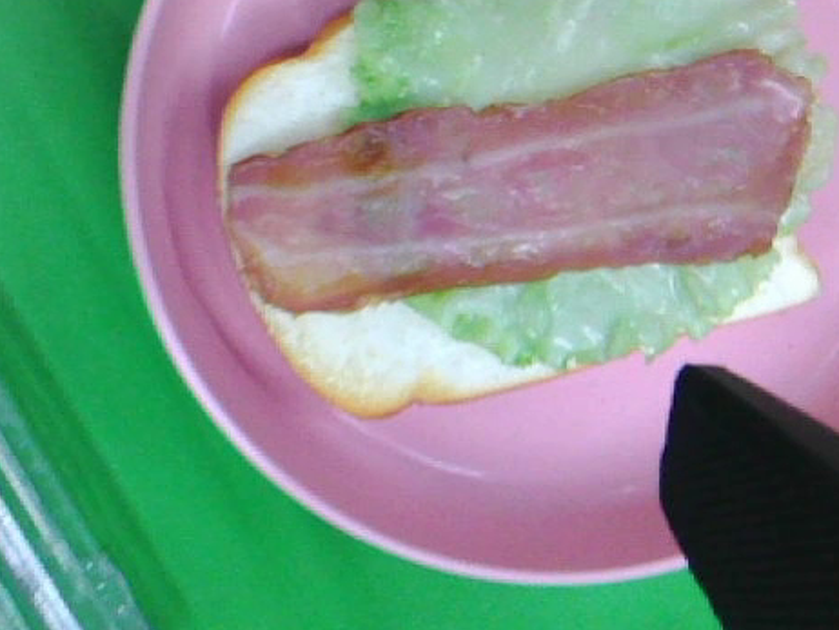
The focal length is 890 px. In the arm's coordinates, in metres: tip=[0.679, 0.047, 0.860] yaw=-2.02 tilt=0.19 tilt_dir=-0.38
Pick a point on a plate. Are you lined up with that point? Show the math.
Plate: pixel (525, 483)
Where the gripper would land: (304, 257)
Error right in the image ≈ 0.061 m
Error up in the image ≈ -0.066 m
Image right, in the arm's axes = (cos(yaw), sin(yaw)) = (cos(-2.02), sin(-2.02)) = (-0.434, -0.901)
Image up, in the arm's axes = (-sin(yaw), cos(yaw)) = (0.901, -0.434)
Move = error right × image right + error up × image up = 0.061 × (-0.434, -0.901) + (-0.066) × (0.901, -0.434) = (-0.086, -0.026) m
New position = tip + move = (0.679, 0.047) + (-0.086, -0.026) = (0.593, 0.021) m
Distance to move = √((-0.086)² + (-0.026)²) = 0.090 m
Lined up (within 0.02 m)? 0.090 ≥ 0.02, so no
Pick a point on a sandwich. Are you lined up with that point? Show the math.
Sandwich: pixel (538, 166)
Where the gripper would land: (304, 257)
Error right in the image ≈ 0.054 m
Error up in the image ≈ 0.024 m
Image right, in the arm's axes = (cos(yaw), sin(yaw)) = (cos(-2.02), sin(-2.02)) = (-0.434, -0.901)
Image up, in the arm's axes = (-sin(yaw), cos(yaw)) = (0.901, -0.434)
Move = error right × image right + error up × image up = 0.054 × (-0.434, -0.901) + 0.024 × (0.901, -0.434) = (-0.002, -0.059) m
New position = tip + move = (0.679, 0.047) + (-0.002, -0.059) = (0.677, -0.012) m
Distance to move = √((-0.002)² + (-0.059)²) = 0.059 m
Lined up (within 0.02 m)? 0.059 ≥ 0.02, so no
